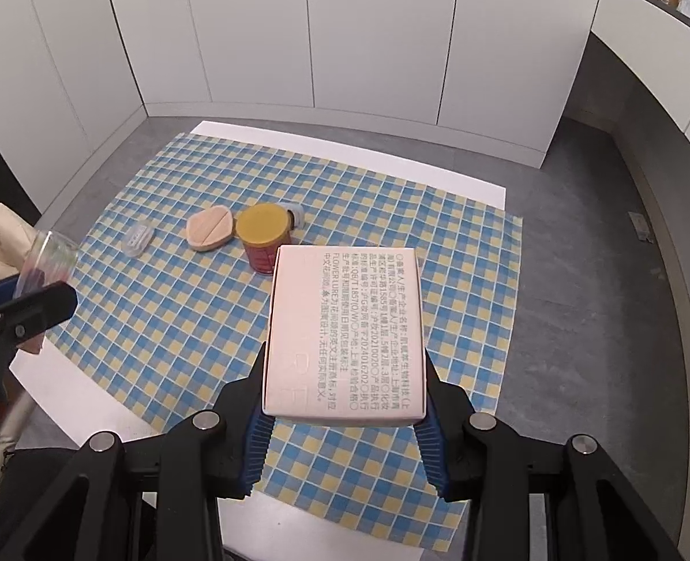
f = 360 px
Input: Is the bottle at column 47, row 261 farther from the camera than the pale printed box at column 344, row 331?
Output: yes
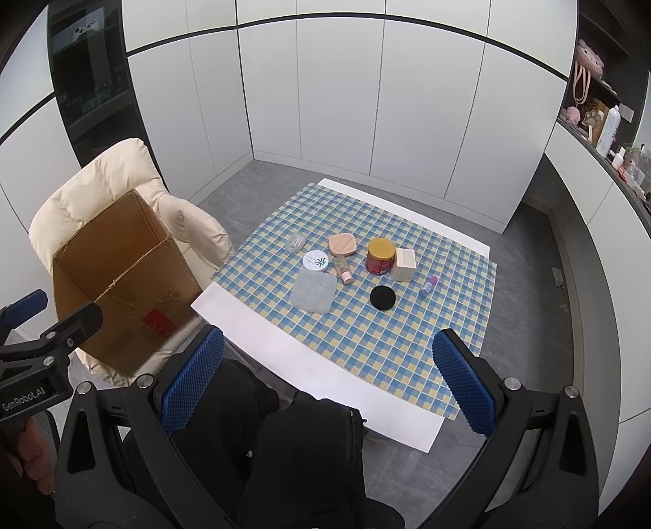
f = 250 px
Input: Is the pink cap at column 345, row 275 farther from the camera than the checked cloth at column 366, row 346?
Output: yes
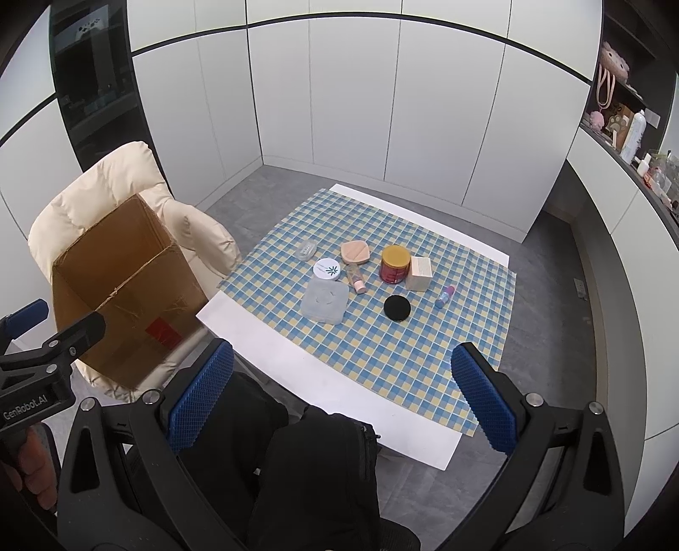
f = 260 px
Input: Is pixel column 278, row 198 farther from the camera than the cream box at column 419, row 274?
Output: yes
